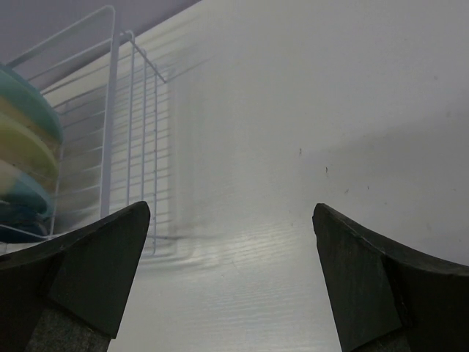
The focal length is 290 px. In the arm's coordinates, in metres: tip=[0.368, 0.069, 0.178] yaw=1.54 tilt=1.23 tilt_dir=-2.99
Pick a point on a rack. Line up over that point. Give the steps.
Rack: at (114, 150)
Going straight down, the gripper lands at: (309, 238)
Error right in the picture ≈ -0.284 m
Error up in the picture ≈ 0.140 m
Picture right, in the arm's axes = (cos(yaw), sin(yaw)) = (cos(1.54), sin(1.54)) = (0.031, 1.000)
Picture up, in the arm's axes = (-sin(yaw), cos(yaw)) = (-1.000, 0.031)
Move = error right × picture right + error up × picture up = -0.284 × (0.031, 1.000) + 0.140 × (-1.000, 0.031) = (-0.149, -0.280) m
Target = tip + move = (0.368, 0.069) + (-0.149, -0.280) = (0.219, -0.211) m
Distance to move = √((-0.149)² + (-0.280)²) = 0.317 m
Already lined up (within 0.02 m)? 0.317 ≥ 0.02, so no
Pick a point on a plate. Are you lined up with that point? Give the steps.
Plate: at (20, 190)
Going straight down, the gripper lands at: (309, 238)
Error right in the picture ≈ -0.333 m
Error up in the picture ≈ 0.062 m
Picture right, in the arm's axes = (cos(yaw), sin(yaw)) = (cos(1.54), sin(1.54)) = (0.031, 1.000)
Picture up, in the arm's axes = (-sin(yaw), cos(yaw)) = (-1.000, 0.031)
Move = error right × picture right + error up × picture up = -0.333 × (0.031, 1.000) + 0.062 × (-1.000, 0.031) = (-0.072, -0.331) m
Target = tip + move = (0.368, 0.069) + (-0.072, -0.331) = (0.296, -0.262) m
Distance to move = √((-0.072)² + (-0.331)²) = 0.339 m
Lined up (within 0.02 m)? 0.339 ≥ 0.02, so no
